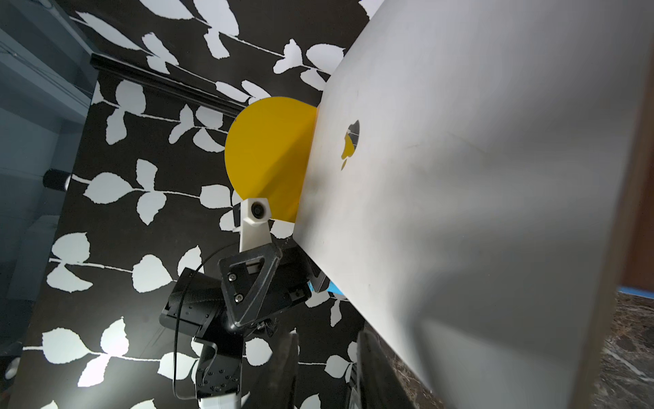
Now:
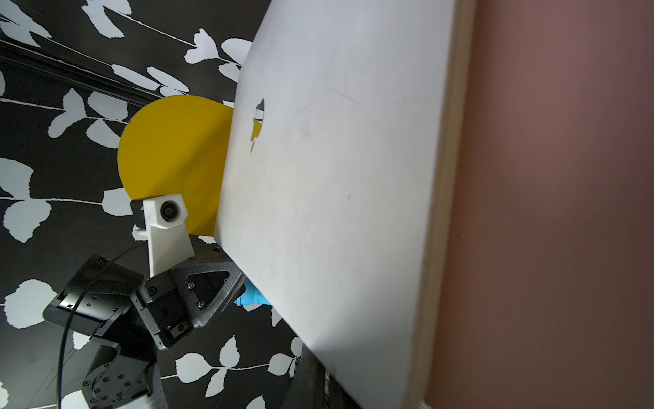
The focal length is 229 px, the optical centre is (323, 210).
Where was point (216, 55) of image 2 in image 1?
[300, 63]
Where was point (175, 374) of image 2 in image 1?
[244, 355]
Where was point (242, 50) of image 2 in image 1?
[327, 58]
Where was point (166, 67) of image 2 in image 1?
[256, 79]
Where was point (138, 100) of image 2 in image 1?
[231, 111]
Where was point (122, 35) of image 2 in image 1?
[228, 54]
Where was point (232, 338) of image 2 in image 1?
[294, 331]
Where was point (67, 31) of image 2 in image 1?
[188, 58]
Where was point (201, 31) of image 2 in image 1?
[291, 41]
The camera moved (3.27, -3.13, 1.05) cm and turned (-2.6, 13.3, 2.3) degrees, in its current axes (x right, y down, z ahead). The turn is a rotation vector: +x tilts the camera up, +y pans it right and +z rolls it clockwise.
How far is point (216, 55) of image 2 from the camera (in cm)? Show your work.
In image 1: (300, 63)
Lens distortion: small, but non-square pixels can throw off triangulation
Depth by eye ≈ 41.9 cm
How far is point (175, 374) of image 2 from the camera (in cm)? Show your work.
In image 1: (244, 355)
Lens distortion: small, but non-square pixels can throw off triangulation
Depth by eye ≈ 66.4 cm
